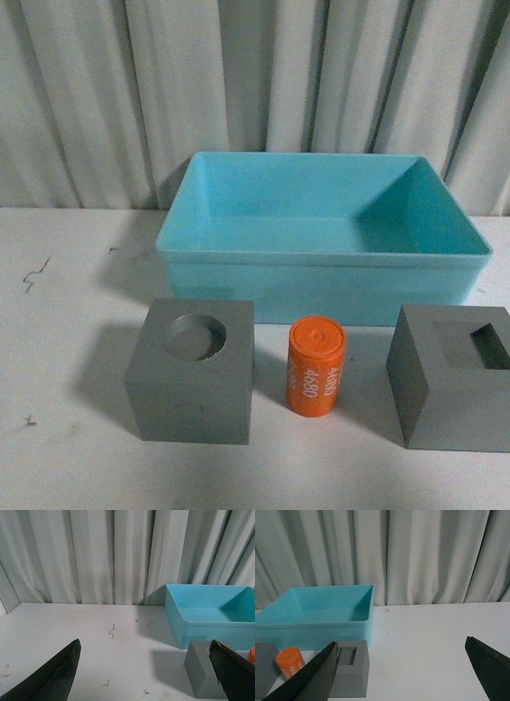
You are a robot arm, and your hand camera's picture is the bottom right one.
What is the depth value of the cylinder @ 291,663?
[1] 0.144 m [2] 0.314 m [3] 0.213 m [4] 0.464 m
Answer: 2
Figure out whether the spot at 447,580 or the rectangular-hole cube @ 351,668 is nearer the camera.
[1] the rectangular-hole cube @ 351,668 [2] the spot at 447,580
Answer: 1
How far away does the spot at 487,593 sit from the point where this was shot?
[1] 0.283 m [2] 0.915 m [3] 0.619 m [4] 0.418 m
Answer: 3
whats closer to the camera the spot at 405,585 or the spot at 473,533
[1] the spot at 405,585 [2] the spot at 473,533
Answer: 2
